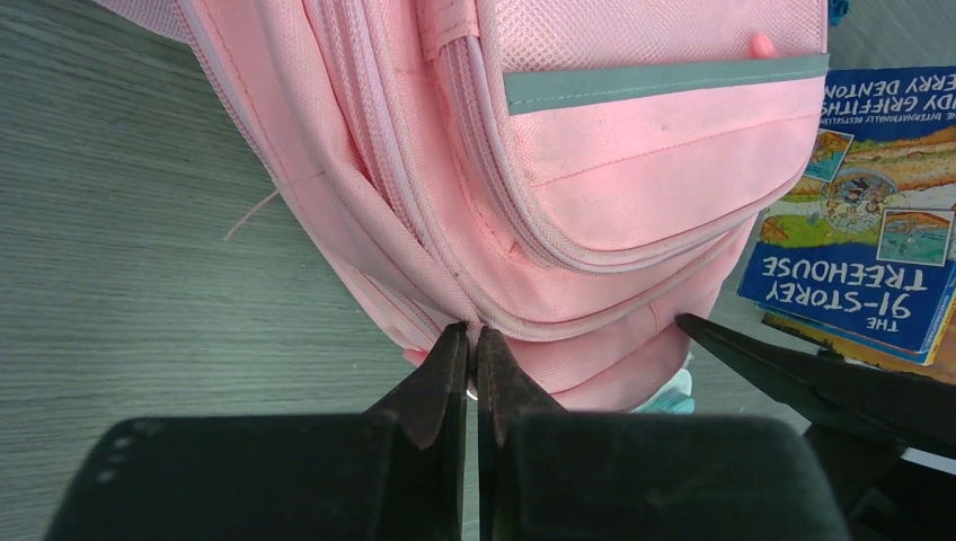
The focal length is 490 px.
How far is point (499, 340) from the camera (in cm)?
12.2
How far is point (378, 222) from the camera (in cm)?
11.9
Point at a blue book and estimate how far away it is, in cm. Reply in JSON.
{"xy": [851, 265], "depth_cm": 37.8}
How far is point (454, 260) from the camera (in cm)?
12.9
